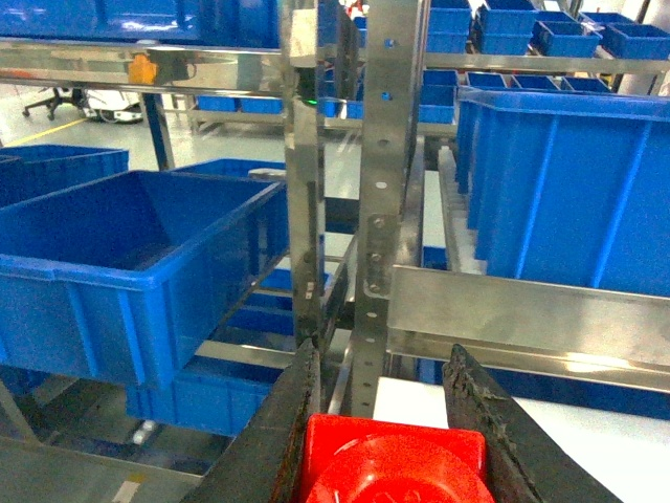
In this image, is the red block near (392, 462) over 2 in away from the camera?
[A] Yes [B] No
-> [A] Yes
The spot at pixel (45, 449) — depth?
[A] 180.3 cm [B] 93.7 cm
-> [B] 93.7 cm
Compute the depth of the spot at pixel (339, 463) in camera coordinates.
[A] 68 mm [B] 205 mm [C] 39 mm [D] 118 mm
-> [A] 68 mm
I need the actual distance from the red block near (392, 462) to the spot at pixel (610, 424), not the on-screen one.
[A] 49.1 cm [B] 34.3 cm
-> [A] 49.1 cm
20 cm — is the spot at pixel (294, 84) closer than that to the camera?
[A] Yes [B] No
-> [B] No
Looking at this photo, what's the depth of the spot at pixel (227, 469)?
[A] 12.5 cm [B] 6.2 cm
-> [B] 6.2 cm
